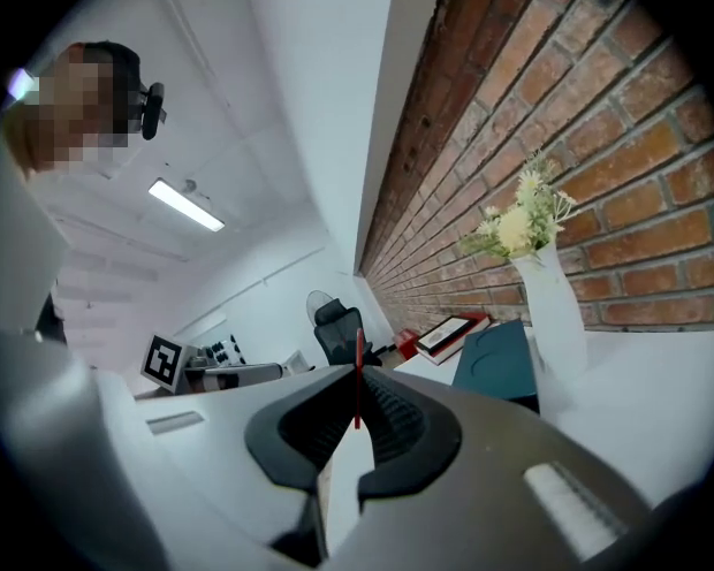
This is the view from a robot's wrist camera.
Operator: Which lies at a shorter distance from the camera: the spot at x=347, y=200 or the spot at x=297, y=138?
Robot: the spot at x=347, y=200
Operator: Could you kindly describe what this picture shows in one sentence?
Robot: A wide-angle view past a dark gripper shows a white room with an office chair, a ceiling light, a person with a blurred face at the upper left, and a white surface holding books and a vase of flowers beside a wall.
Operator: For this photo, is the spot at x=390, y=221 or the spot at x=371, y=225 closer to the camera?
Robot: the spot at x=390, y=221
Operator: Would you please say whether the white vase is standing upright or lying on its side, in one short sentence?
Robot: The white vase is standing upright.
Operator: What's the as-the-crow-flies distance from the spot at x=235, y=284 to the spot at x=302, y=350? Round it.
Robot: 174 centimeters
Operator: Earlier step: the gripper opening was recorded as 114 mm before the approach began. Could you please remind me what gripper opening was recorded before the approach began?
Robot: The recorded gripper opening was 114 mm.
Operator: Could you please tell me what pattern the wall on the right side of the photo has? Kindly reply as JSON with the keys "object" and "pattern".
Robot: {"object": "right-hand wall", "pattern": "brick"}
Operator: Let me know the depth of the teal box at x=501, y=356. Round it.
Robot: 26 centimeters
